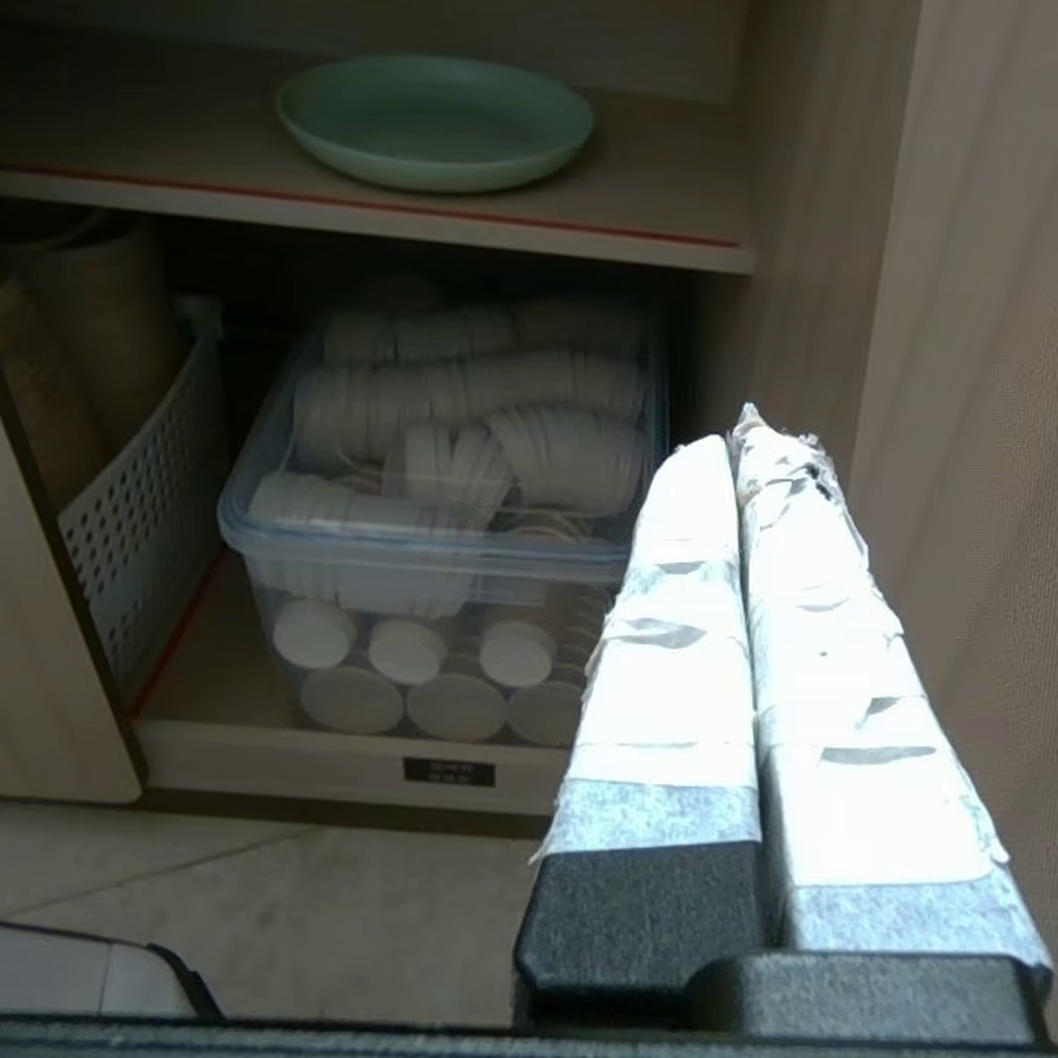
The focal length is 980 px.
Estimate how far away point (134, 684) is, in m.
0.79
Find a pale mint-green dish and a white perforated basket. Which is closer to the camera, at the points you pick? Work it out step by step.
Pale mint-green dish: pixel (435, 119), depth: about 66.7 cm
White perforated basket: pixel (143, 494), depth: about 76.4 cm
Comparison: 66.7 < 76.4
Answer: pale mint-green dish
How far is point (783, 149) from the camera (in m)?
0.53
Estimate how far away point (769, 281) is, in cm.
52.4
